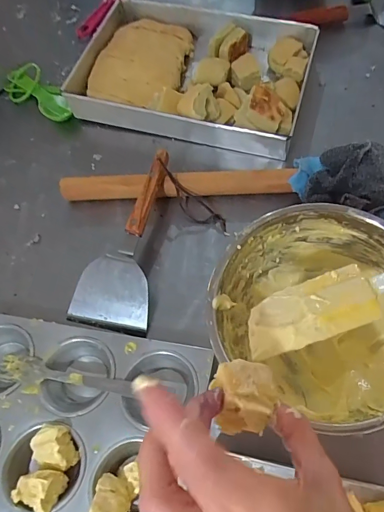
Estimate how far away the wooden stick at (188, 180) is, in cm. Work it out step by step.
Edge pixels: (60, 189), (289, 180)
Physical span ≈ 28.5 cm
Apparent span = √((289 − 60)² + (189 − 180)²) = 229 px
Focal length ≈ 380 px
Depth = focal length × physical span ÷ apparent span = 380 × 28.5 ÷ 229 = 47.3 cm
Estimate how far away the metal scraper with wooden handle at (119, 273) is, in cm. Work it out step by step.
Edge pixels: (160, 149), (137, 335)
Physical span ≈ 21.5 cm
Apparent span = √((160 − 137)² + (335 − 149)²) = 187 px
Depth = focal length × physical span ÷ apparent span = 380 × 21.5 ÷ 187 = 43.7 cm
